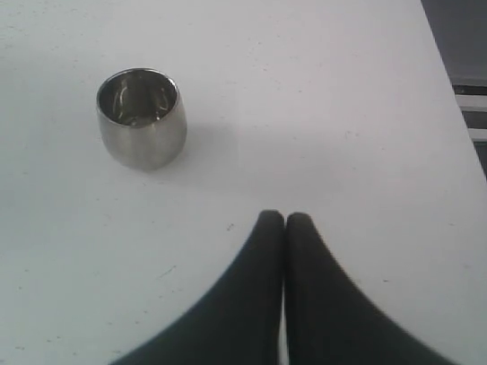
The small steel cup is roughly 7.1 cm across.
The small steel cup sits 41.8 cm from the camera.
